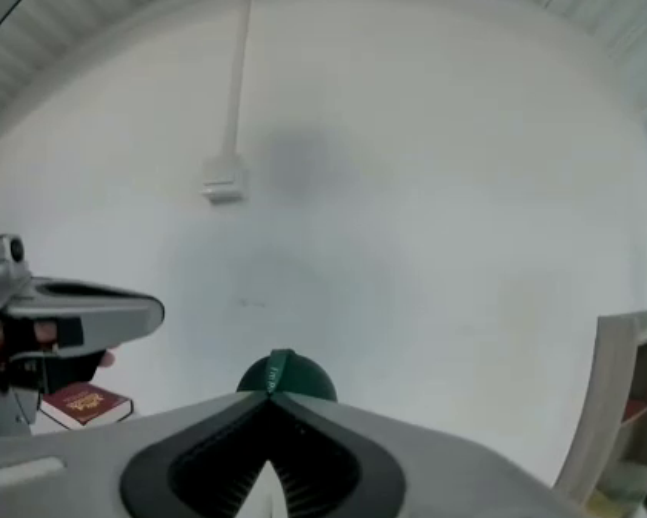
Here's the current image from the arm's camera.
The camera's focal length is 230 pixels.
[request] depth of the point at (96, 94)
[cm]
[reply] 50.1 centimeters
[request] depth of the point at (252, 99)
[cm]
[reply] 48.4 centimeters
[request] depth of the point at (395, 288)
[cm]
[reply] 43.8 centimeters
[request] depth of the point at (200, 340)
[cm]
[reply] 41.6 centimeters
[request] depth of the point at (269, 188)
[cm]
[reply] 45.8 centimeters
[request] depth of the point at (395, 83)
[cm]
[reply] 49.4 centimeters
